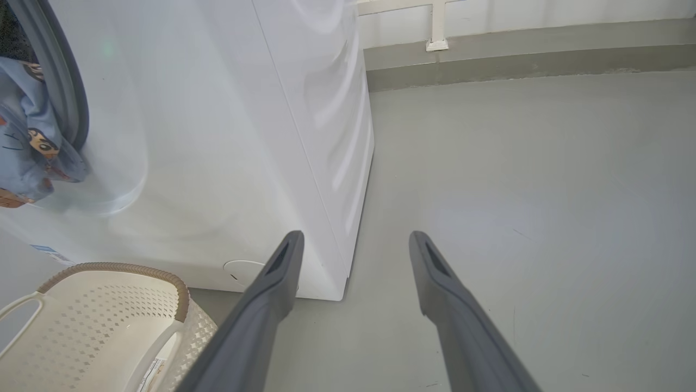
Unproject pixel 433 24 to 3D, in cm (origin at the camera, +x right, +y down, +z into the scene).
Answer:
(25.8, -50.5, 78.3)

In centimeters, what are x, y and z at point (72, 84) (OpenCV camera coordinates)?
(-22.2, -8.9, 20.4)

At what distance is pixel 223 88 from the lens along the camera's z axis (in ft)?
0.53

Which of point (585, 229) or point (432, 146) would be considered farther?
point (432, 146)

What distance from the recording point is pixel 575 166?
488 mm

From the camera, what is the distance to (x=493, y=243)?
0.42 m

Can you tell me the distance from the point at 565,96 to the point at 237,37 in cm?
79.4

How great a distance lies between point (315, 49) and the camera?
27.3 cm

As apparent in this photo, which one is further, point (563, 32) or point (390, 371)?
point (563, 32)

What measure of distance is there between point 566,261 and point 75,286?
29.00 inches

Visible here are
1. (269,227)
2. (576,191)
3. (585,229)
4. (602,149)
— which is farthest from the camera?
(602,149)

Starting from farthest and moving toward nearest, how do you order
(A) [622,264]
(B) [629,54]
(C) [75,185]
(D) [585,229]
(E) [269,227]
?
(B) [629,54]
(D) [585,229]
(A) [622,264]
(C) [75,185]
(E) [269,227]

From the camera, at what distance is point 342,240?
38.0cm

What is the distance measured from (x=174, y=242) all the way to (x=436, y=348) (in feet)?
1.17

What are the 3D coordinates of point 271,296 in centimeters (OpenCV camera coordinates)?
(-2.1, 2.9, 7.5)

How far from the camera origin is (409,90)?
820mm

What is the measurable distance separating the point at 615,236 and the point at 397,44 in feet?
2.69

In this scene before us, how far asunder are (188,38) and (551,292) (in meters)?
0.47

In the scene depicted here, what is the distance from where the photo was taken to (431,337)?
344 millimetres

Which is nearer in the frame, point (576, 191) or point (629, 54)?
point (576, 191)

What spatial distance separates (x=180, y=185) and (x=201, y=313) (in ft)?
0.64

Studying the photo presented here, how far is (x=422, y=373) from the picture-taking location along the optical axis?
31.9cm

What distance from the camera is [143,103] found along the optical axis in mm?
181
